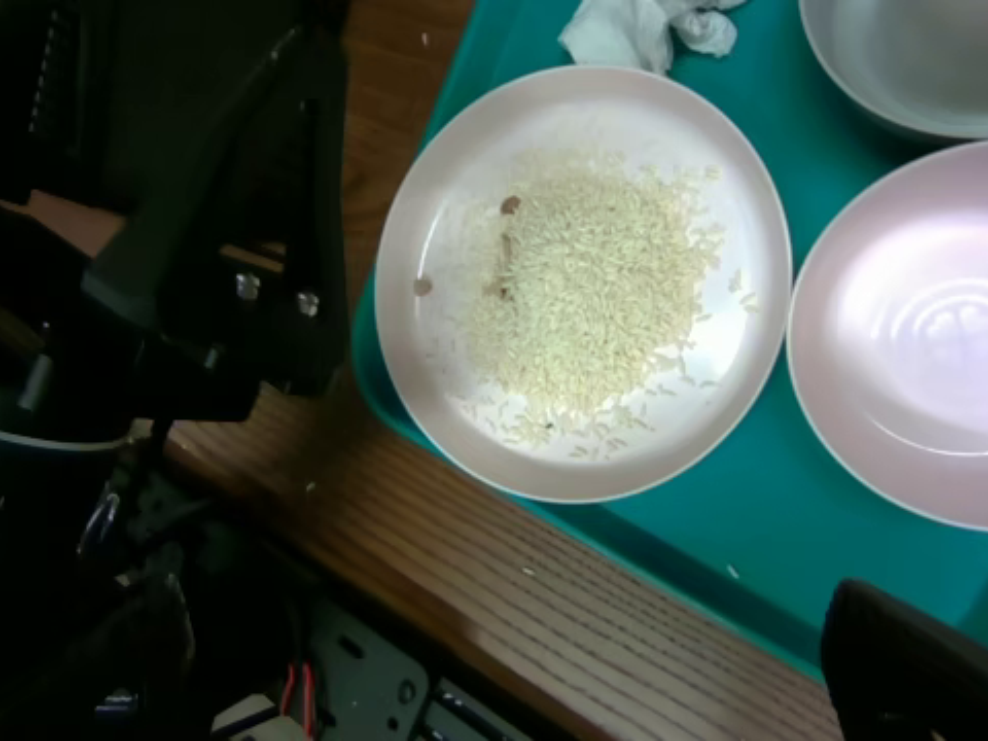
[request] Operator question: is the pink bowl located at column 970, row 328 on the right of the gripper? Answer in JSON.
[reply] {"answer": true}
[request] am I lined up on the pink plate located at column 437, row 361 to within 3.4 cm
Answer in JSON.
[reply] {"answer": false}
[request] How far ahead of the fingertips is the pink plate located at column 437, row 361, measured along the gripper's pointing direction? In cm, please. Answer in JSON.
[reply] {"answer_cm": 22.8}
